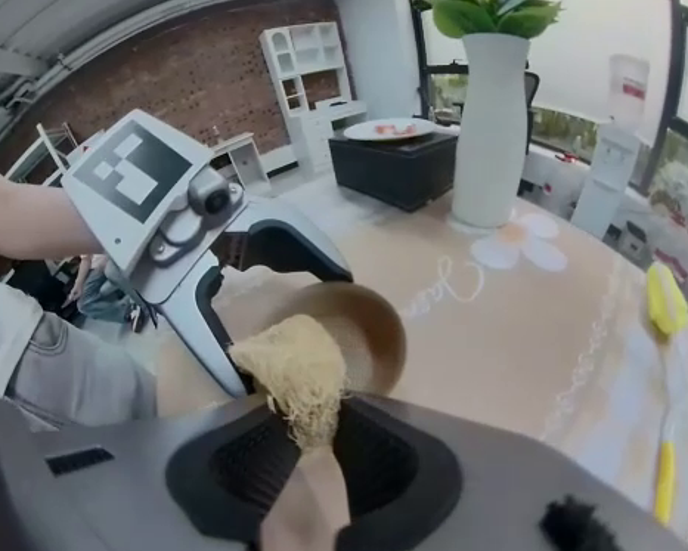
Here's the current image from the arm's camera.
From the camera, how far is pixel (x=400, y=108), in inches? The camera is 104.4 in from pixel (x=400, y=108).
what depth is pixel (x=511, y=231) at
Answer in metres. Pixel (x=511, y=231) sits about 0.276 m away.
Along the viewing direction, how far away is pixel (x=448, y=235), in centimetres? Around 28.9 cm.
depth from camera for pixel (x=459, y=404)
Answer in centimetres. Approximately 15.1 cm.
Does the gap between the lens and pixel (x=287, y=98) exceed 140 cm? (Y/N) Y
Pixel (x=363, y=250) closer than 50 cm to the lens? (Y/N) Y
